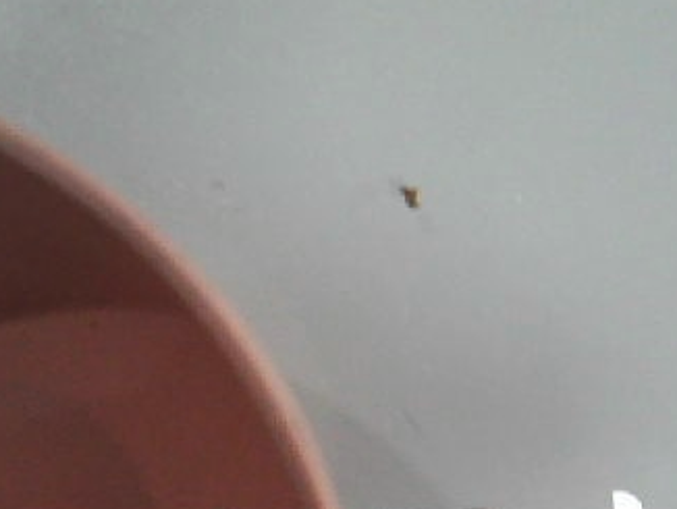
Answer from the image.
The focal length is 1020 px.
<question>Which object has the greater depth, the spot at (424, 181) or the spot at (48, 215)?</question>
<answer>Looks like the spot at (424, 181).</answer>
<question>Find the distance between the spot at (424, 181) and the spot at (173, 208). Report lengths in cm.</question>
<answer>Approximately 4.5 cm.</answer>
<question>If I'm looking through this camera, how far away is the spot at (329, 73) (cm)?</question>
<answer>About 18.4 cm.</answer>
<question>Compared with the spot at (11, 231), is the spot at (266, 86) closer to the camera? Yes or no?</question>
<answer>No.</answer>
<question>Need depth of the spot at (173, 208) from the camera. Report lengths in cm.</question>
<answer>18.1 cm or so.</answer>
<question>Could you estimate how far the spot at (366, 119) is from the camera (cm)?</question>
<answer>About 18.4 cm from the camera.</answer>
